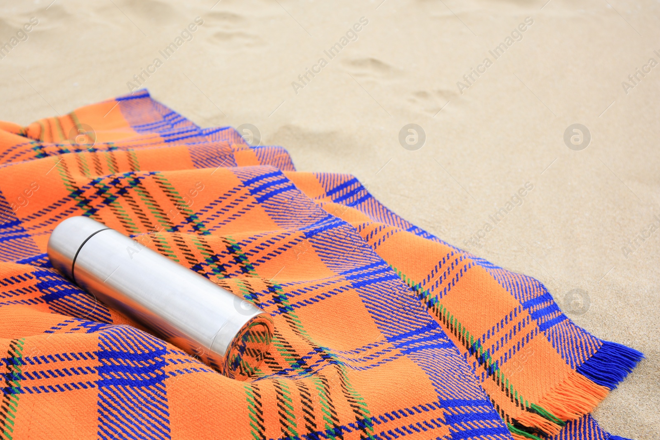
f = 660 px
Operator: the depth at the thermos cup lid? In centimeters, please.
Robot: 68.7
Operator: Tell me how far into the scene the metallic thermos sits, measured from the camera. In centimeters, please.
Robot: 64.4
Operator: I want to know how far pixel [398, 262] is from the camera. In centimeters, please.
Robot: 80.5
Operator: how far past pixel [260, 333] is pixel [619, 321], depth-wise
In centimeters, please.
Robot: 20.0
Operator: i need the depth for pixel [388, 299]
In centimeters, please.
Robot: 74.2
